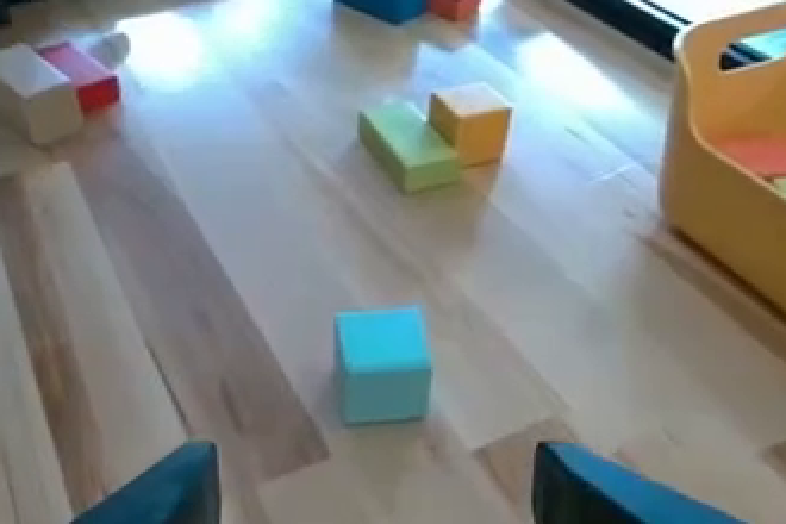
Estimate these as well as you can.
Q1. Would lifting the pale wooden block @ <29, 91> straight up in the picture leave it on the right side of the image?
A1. no

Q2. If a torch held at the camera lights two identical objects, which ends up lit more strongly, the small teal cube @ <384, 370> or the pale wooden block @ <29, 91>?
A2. the small teal cube

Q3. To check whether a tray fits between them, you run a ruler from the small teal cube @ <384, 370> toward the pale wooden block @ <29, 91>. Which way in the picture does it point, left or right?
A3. left

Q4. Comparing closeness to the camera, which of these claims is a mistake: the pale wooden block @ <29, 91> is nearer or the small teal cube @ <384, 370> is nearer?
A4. the pale wooden block is nearer

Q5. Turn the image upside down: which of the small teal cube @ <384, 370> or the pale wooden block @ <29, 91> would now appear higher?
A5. the small teal cube

